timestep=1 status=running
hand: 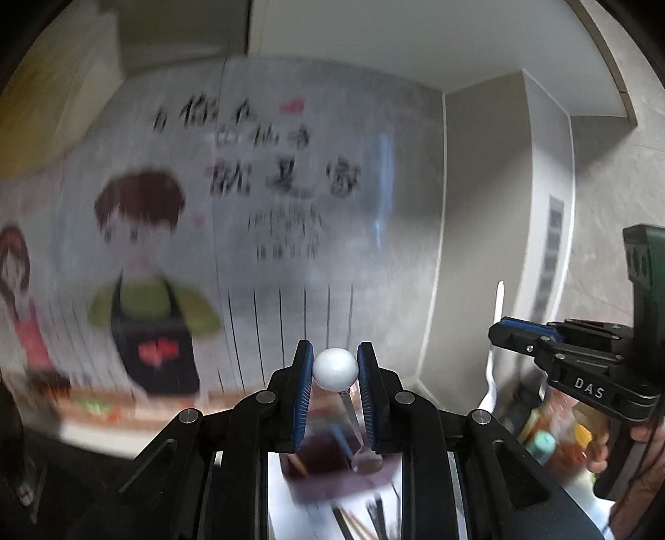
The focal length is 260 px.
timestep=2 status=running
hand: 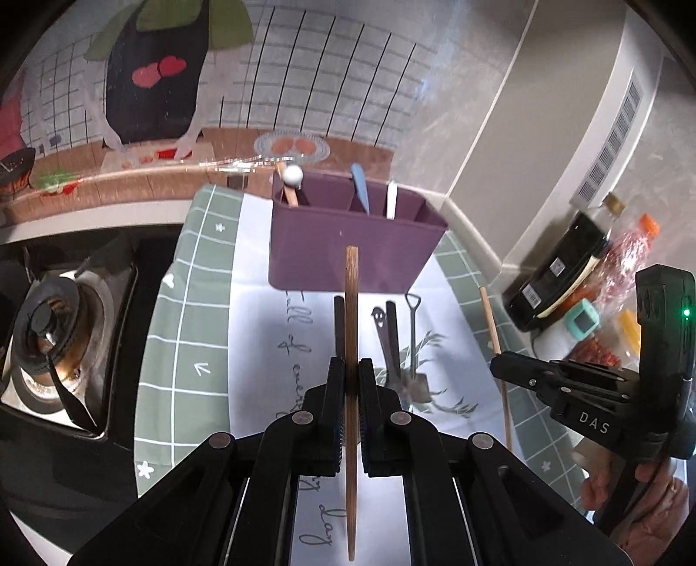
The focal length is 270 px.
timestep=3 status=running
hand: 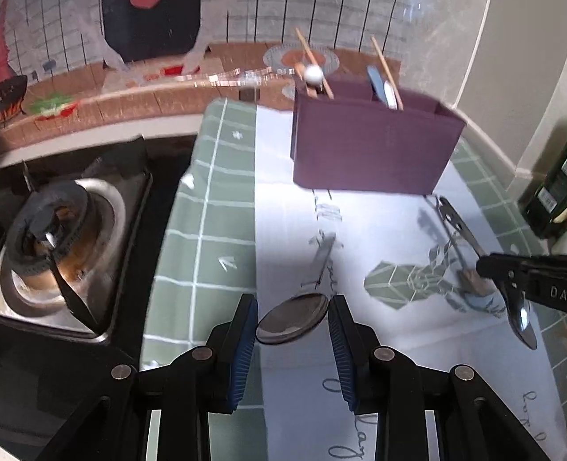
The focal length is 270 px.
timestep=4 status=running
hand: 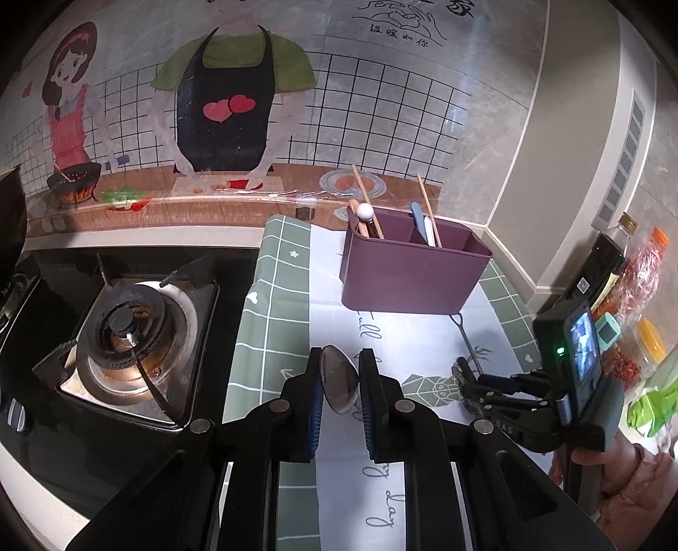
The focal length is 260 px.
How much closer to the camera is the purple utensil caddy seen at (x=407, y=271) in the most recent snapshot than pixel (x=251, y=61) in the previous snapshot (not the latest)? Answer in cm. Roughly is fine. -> 6
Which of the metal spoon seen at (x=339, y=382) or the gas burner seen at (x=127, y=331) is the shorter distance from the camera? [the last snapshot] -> metal spoon
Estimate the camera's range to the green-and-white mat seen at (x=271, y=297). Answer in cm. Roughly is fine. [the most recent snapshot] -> 32
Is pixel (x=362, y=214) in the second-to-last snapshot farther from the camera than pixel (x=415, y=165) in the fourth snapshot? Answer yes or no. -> no
